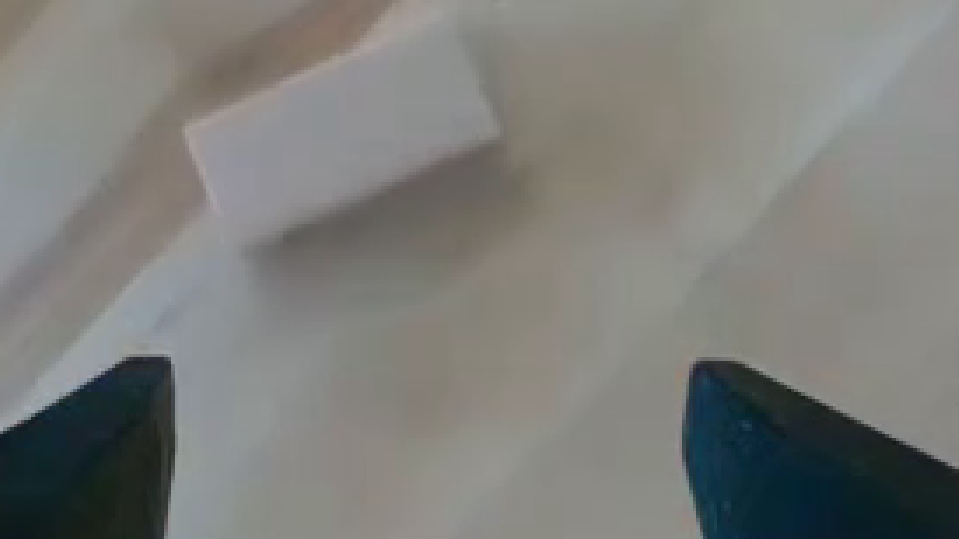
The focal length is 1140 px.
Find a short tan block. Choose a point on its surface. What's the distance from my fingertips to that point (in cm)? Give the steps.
Where the fingertips would meet: pixel (452, 418), depth ≈ 11.0 cm
Short tan block: pixel (341, 138), depth ≈ 23.6 cm
Forward = object depth - fingertip depth = 23.6 - 11.0 = 12.6 cm
Right of the fingertips ≈ -1.1 cm
Down from the fingertips ≈ -3.6 cm
Straight-line distance = √(forward² + right² + down²) = √(12.6² + (-1.1)² + (-3.6)²) = 13.2 cm
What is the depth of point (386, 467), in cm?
24.8
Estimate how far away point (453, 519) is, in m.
0.247
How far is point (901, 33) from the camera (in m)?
0.244
